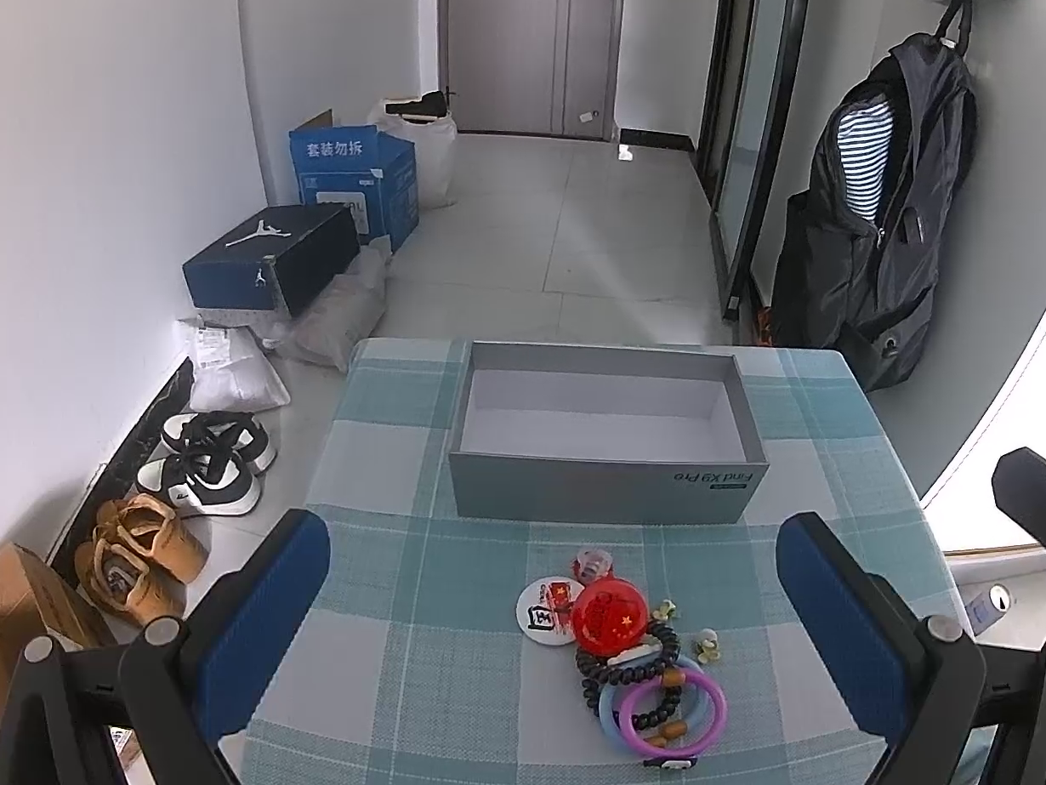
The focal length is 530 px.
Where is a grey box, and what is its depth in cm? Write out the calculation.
Pixel: (577, 435)
Edge pixels: (605, 523), (612, 348)
Size in pixels = √((612 - 605)² + (523 - 348)²) = 175 px
Actual size ≈ 11.6 cm
Distance = focal length · actual size / size in pixels = 530 · 11.6 / 175 = 35.1 cm
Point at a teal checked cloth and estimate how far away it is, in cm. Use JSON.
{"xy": [421, 745], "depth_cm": 20.6}
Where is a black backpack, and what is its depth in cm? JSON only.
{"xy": [855, 281], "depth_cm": 51.8}
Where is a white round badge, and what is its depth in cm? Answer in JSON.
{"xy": [543, 607], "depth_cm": 26.8}
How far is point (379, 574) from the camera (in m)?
0.279
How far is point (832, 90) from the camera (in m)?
0.765
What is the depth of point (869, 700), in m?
0.060
